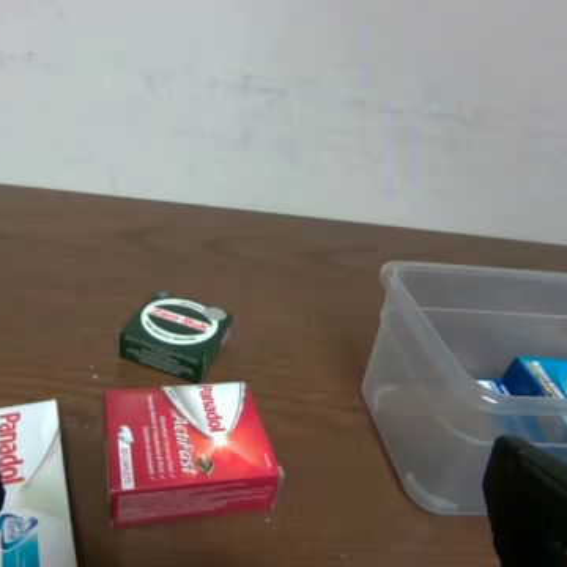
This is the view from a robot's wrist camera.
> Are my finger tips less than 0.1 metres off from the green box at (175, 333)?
No
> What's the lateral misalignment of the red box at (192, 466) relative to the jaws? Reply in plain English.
Taken left-right from the claw, the red box at (192, 466) is located 0.019 metres left.
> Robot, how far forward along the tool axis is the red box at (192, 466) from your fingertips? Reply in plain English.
Ignoring sideways offset, the red box at (192, 466) is ahead of the fingertips along the gripper's axis by 0.123 metres.
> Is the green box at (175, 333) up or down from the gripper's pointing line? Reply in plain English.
For pointing at the green box at (175, 333), the required vertical shift in the tool frame is down.
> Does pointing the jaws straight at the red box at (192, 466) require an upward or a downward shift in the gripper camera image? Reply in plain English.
Judging by the wrist camera, the tool tip reaches alignment with the red box at (192, 466) by moving down.
